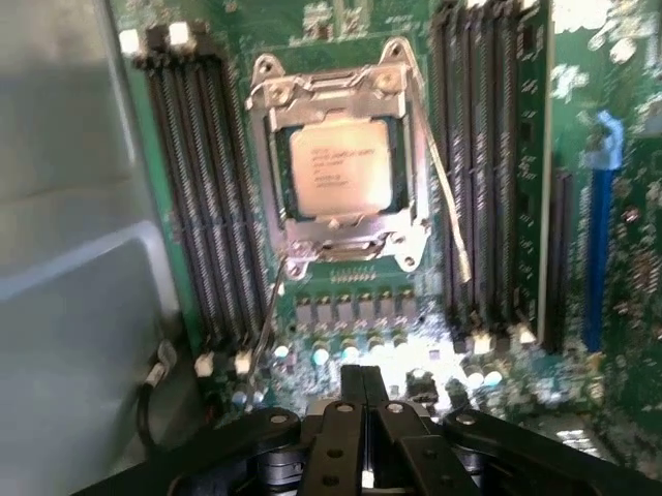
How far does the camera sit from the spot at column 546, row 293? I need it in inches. Roughly 7.4 in.
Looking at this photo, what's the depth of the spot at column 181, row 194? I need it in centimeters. Around 19.2 cm.
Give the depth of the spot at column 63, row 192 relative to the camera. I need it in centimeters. Estimated at 13.9 cm.
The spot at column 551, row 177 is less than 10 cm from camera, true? no
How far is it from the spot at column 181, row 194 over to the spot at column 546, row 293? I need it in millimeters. 177 mm or so.
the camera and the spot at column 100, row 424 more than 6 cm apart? yes
